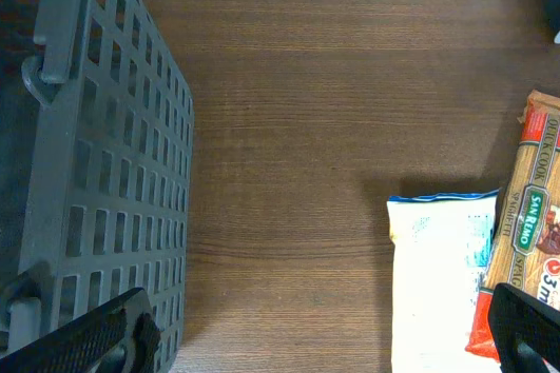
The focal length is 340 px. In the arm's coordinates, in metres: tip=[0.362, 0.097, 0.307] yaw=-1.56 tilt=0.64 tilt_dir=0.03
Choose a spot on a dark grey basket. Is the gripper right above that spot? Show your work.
Dark grey basket: pixel (95, 92)
Where the gripper would land: (326, 262)
Offset right in the picture ≈ -0.139 m
Offset up in the picture ≈ 0.107 m
Picture right, in the arm's axes = (cos(yaw), sin(yaw)) = (cos(-1.56), sin(-1.56)) = (0.011, -1.000)
Picture up, in the arm's axes = (-sin(yaw), cos(yaw)) = (1.000, 0.011)
Move = offset right · picture right + offset up · picture up = -0.139 · (0.011, -1.000) + 0.107 · (1.000, 0.011) = (0.105, 0.140) m
Target = tip + move = (0.362, 0.097) + (0.105, 0.140) = (0.467, 0.237) m
Length of the move = √(0.105² + 0.140²) = 0.175 m
Lined up (within 0.02 m)? 0.175 ≥ 0.02, so no
